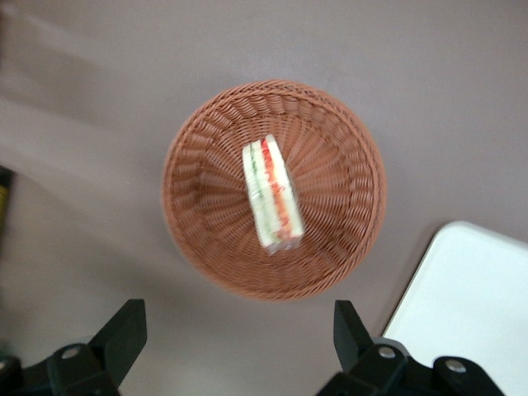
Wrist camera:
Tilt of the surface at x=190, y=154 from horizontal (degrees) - 59°
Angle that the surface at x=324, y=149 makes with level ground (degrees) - 2°
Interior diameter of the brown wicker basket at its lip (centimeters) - 27 cm
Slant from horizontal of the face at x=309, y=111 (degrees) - 65°
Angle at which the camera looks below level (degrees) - 78°
